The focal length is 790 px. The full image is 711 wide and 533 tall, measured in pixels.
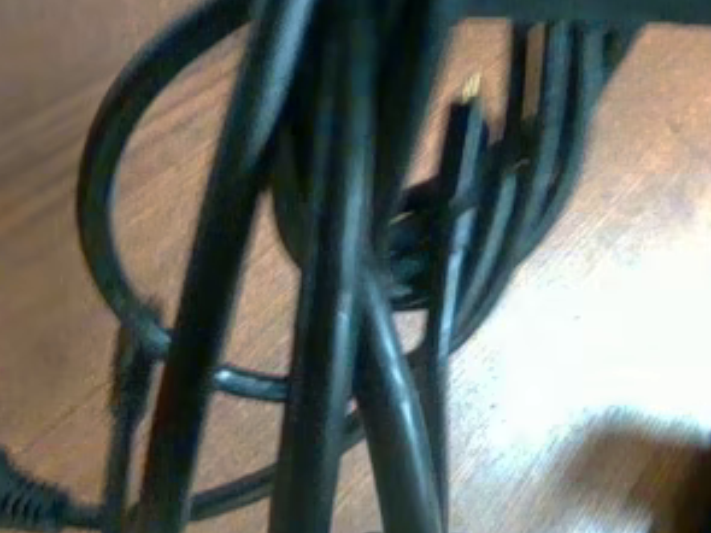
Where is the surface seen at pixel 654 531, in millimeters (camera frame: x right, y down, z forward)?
(149, 132, 372)

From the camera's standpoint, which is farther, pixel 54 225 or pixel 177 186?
pixel 177 186

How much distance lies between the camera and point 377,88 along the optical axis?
0.095m

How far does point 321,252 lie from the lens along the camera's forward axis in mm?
89

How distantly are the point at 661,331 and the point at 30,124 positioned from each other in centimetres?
32.8

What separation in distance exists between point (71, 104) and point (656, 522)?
0.338 meters

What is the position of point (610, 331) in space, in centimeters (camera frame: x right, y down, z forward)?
(13.7, 3.5, 40.7)

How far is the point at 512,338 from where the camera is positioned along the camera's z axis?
1.263ft

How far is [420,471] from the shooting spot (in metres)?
0.088

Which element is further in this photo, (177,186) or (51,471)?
(177,186)

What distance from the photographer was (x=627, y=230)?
1.433 ft

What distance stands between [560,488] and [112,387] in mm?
207

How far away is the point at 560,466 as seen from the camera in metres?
0.368

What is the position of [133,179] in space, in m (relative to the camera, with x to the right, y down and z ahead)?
(-0.095, -0.037, 0.351)

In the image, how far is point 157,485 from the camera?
11.1 cm

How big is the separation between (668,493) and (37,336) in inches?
11.97

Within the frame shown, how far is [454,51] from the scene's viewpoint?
43.8 cm

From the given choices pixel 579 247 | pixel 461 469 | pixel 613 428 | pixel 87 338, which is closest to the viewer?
pixel 87 338

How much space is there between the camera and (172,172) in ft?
1.174

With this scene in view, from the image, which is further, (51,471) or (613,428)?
(613,428)

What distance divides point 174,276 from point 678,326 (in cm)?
27.2

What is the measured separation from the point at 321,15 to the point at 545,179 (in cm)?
7.8

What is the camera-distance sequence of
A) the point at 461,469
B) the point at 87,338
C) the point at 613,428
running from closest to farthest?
the point at 87,338, the point at 461,469, the point at 613,428
